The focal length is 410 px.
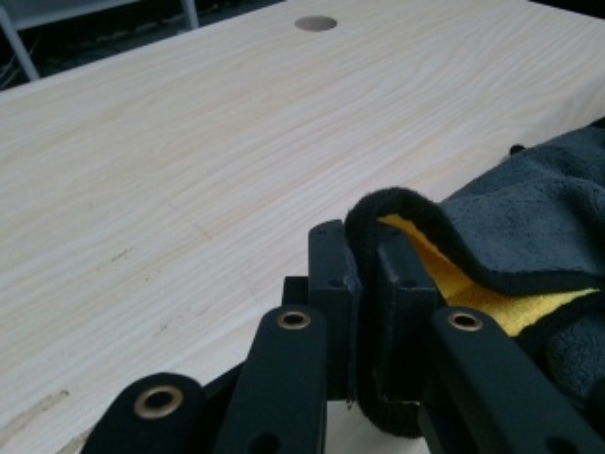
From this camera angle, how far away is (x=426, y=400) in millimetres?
74

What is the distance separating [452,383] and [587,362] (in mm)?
136

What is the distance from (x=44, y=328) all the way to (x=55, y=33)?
241.6 centimetres

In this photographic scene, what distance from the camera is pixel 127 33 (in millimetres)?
2261

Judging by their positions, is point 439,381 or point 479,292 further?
point 479,292

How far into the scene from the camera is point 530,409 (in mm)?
49

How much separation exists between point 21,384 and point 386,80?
1.136 feet

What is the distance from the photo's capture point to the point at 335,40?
44.2 centimetres

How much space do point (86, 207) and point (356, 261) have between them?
0.763ft

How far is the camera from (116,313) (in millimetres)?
212

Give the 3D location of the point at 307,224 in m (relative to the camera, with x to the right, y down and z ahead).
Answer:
(0.003, -0.002, 0.252)

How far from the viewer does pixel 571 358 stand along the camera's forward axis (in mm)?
159

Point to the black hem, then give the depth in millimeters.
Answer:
[371,214], 99 millimeters

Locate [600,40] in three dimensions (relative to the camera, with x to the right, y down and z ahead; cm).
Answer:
(32.3, -20.2, 42.9)

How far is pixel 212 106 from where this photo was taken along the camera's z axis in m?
0.35

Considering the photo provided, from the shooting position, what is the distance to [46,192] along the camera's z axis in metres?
0.28

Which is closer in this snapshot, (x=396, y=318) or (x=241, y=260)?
(x=396, y=318)
